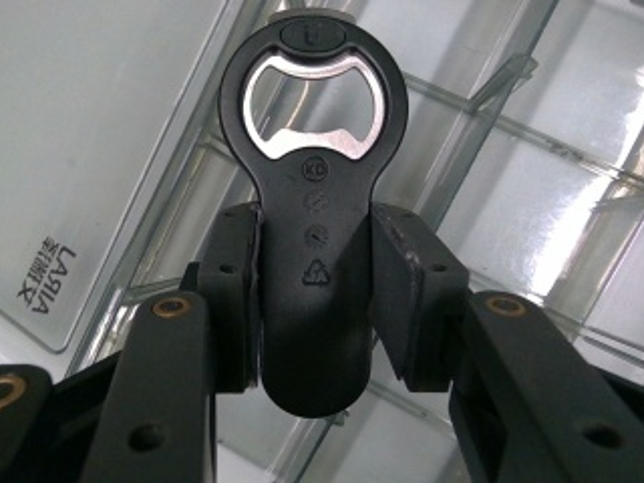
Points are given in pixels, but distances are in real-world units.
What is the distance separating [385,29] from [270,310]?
10.7cm

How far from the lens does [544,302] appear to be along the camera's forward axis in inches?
5.78

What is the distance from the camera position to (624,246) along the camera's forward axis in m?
0.14

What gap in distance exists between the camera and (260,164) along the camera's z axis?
0.300ft

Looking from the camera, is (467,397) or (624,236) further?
(624,236)

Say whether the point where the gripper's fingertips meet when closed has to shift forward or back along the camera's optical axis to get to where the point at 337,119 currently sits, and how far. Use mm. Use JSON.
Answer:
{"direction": "forward", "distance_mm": 35}

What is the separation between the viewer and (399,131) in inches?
3.78

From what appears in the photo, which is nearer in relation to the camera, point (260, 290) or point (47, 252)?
point (260, 290)

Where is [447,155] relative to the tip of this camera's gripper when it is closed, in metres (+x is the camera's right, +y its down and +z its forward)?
(0.040, -0.030, 0.035)

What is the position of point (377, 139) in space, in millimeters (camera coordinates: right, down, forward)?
(12, -22, 95)

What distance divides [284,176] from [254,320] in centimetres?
3.1

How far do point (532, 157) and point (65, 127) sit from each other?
164mm

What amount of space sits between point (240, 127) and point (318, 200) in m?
0.02

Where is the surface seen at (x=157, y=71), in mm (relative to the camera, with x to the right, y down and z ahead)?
(-59, -61, 152)

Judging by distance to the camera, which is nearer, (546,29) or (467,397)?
(467,397)

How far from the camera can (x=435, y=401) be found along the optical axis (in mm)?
150

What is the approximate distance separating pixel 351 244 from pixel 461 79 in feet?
0.28

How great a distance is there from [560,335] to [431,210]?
8.2 cm

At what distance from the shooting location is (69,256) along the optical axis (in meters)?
0.14

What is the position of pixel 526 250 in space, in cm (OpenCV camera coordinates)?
(6.6, 0.3, 14.7)

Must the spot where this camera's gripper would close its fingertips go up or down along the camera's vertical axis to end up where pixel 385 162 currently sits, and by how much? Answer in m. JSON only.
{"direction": "up", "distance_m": 0.019}

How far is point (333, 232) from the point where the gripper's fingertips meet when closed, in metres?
0.02

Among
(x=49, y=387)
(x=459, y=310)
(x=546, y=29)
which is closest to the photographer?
(x=49, y=387)

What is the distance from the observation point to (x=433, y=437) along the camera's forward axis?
15.0cm

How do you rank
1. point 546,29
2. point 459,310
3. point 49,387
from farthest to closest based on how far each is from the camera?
1. point 546,29
2. point 459,310
3. point 49,387

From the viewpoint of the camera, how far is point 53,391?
0.06 meters

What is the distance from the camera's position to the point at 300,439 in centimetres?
15.3
